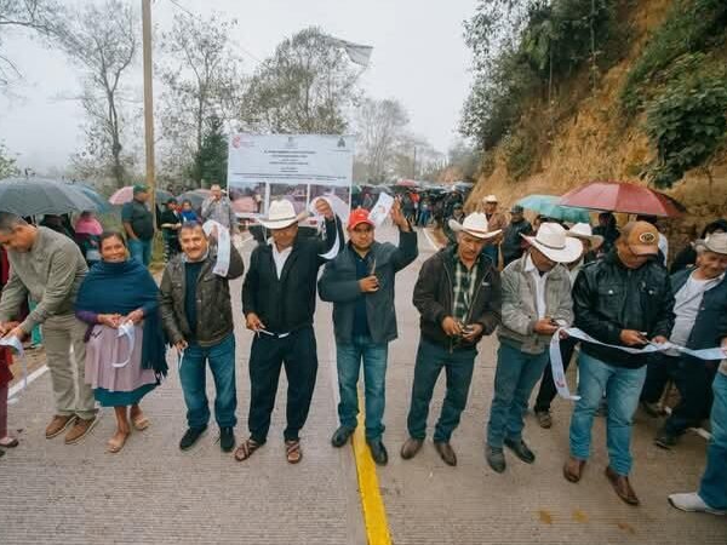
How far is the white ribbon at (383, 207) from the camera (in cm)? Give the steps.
Endpoints: (390, 195), (373, 225)
Real size ≈ 24.2 cm
Size in the image = √((390 - 373)² + (225 - 195)²) = 34 px
Focal length ≈ 400 px
Distance = focal length × real size / size in the image = 400 × 24.2 / 34 = 284.7 cm
